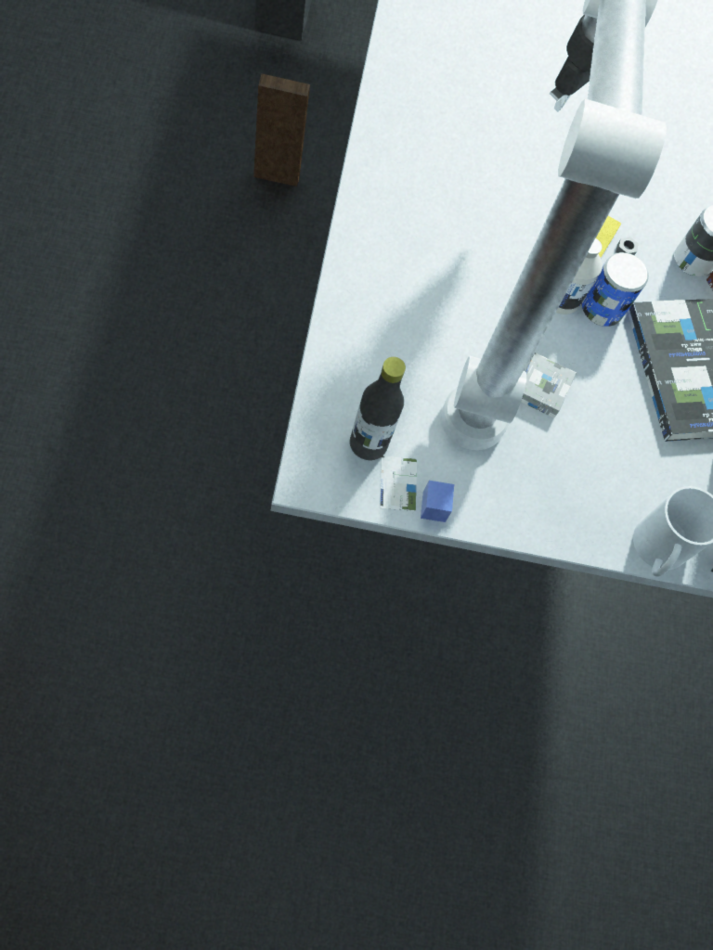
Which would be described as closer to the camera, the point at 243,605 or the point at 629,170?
the point at 629,170

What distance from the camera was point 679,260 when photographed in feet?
5.476

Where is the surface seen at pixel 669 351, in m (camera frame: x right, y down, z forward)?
(0.514, -0.203, 1.573)

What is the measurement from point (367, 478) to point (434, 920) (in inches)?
45.45

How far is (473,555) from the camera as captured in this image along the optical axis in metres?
2.420

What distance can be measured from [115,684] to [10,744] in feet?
0.825

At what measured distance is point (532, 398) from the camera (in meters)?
1.505

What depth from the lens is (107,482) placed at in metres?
2.368

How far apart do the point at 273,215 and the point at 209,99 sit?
46.2 centimetres

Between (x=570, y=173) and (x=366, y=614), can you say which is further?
(x=366, y=614)

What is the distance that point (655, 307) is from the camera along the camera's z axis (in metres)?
1.605

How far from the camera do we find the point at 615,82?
1.043 metres

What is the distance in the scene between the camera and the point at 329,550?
2.374 m

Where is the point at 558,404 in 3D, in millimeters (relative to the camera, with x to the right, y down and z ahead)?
(317, -110, 1505)

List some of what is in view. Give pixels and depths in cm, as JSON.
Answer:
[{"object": "mug", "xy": [685, 519], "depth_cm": 145.2}, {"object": "card", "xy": [398, 483], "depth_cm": 144.1}]

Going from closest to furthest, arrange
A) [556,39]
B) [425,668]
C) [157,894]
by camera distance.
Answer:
[556,39]
[157,894]
[425,668]

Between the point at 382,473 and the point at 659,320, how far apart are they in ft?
1.810

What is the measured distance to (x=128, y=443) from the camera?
2.418m
